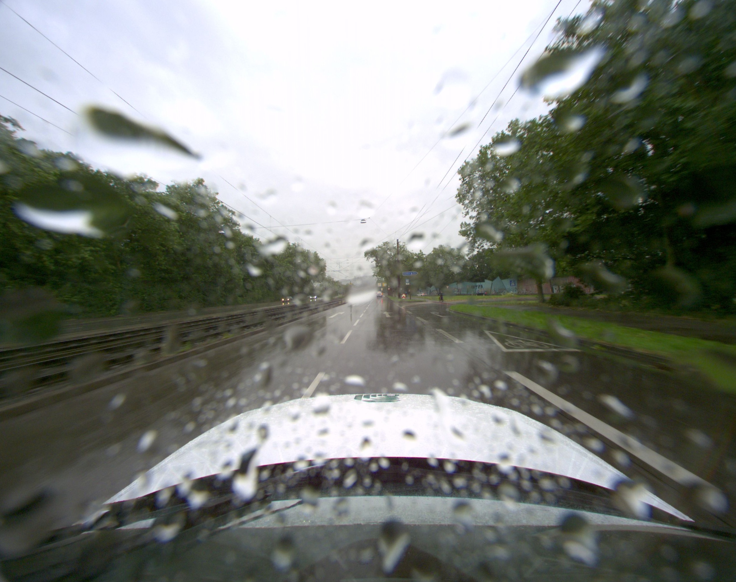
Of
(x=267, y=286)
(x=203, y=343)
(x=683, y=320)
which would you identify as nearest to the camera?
(x=203, y=343)

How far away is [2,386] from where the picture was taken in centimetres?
433

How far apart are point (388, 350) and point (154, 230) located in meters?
38.1

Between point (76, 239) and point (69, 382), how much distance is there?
26.3 meters

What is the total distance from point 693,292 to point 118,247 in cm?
4265

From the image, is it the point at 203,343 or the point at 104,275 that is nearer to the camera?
the point at 203,343

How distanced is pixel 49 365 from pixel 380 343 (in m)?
7.71

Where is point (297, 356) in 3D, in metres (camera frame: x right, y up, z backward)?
(-1.82, -1.58, -6.61)

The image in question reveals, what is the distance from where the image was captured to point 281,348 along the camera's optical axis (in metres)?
7.60

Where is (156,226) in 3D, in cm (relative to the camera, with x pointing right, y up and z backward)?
(-2251, 643, -2864)

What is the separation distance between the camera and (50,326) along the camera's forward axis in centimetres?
1863

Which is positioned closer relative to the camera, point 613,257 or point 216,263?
point 613,257

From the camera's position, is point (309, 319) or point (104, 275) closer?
point (309, 319)

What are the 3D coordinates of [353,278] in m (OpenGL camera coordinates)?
(-3.78, 1.97, -51.62)

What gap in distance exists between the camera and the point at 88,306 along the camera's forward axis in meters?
24.6

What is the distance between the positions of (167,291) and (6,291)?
14706 mm

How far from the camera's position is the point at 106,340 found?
29.9 ft

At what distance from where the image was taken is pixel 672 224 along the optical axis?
11.9m

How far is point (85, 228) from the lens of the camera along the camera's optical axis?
24186 millimetres

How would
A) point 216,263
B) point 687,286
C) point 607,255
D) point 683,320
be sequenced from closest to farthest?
point 683,320
point 687,286
point 607,255
point 216,263

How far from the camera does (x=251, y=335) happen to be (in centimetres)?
1011

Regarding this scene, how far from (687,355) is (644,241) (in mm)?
13182

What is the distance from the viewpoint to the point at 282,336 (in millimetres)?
9592
